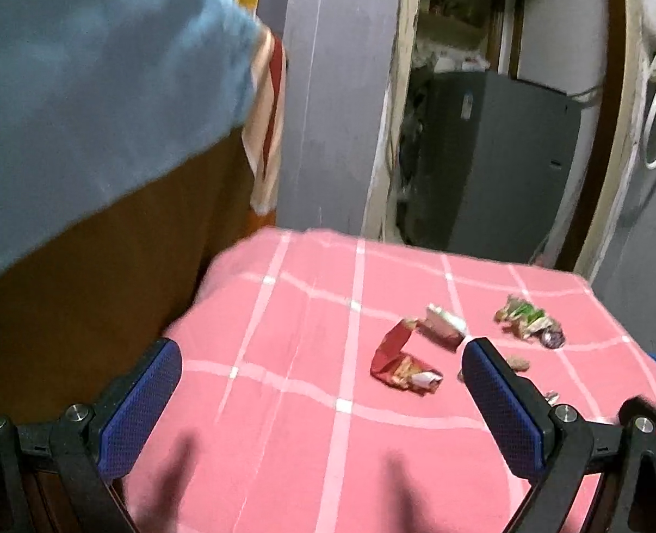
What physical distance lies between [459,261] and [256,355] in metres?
0.302

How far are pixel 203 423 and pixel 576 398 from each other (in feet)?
0.913

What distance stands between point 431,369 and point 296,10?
2.148 ft

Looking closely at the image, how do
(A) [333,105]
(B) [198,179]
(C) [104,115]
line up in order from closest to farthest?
1. (C) [104,115]
2. (B) [198,179]
3. (A) [333,105]

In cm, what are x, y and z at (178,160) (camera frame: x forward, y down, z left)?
(18.1, -6.3, 9.1)

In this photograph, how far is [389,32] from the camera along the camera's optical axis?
53.7 centimetres

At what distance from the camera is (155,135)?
142mm

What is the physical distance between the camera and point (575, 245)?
85.3 cm

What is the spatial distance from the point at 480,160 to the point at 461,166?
84 millimetres

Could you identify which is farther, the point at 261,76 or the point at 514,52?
the point at 514,52

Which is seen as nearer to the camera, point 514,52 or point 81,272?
point 81,272

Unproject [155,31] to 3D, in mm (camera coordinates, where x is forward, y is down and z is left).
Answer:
(104, -102, 76)

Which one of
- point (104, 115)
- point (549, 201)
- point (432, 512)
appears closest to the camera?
point (104, 115)

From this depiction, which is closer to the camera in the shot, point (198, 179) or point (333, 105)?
point (198, 179)

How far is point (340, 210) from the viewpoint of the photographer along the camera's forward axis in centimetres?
72.8

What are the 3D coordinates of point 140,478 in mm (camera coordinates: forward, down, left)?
(120, 107, 90)

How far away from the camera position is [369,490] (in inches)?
5.63

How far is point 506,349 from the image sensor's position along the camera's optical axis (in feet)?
0.873

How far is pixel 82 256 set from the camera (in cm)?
10.4

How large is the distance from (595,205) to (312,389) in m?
1.027

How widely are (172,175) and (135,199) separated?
0.157ft

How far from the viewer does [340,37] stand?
540mm

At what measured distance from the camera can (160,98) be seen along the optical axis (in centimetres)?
13.3
